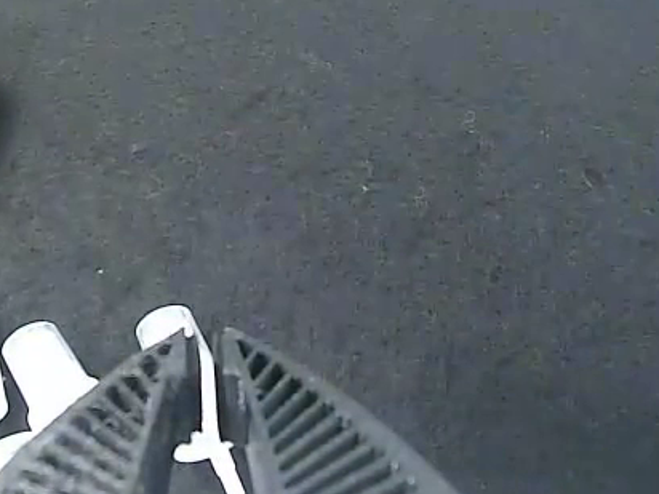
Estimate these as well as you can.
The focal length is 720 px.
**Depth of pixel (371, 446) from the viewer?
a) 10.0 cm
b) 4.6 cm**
a) 10.0 cm

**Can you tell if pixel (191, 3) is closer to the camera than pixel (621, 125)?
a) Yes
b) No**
b) No

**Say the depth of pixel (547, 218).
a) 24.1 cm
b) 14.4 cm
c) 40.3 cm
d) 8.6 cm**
a) 24.1 cm

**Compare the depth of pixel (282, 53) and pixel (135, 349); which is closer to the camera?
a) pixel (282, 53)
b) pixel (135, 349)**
b) pixel (135, 349)

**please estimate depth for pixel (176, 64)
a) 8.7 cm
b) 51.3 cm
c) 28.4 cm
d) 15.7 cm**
c) 28.4 cm

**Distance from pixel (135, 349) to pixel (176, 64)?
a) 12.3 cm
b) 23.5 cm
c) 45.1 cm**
a) 12.3 cm

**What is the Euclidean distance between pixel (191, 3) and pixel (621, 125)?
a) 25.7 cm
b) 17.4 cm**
b) 17.4 cm

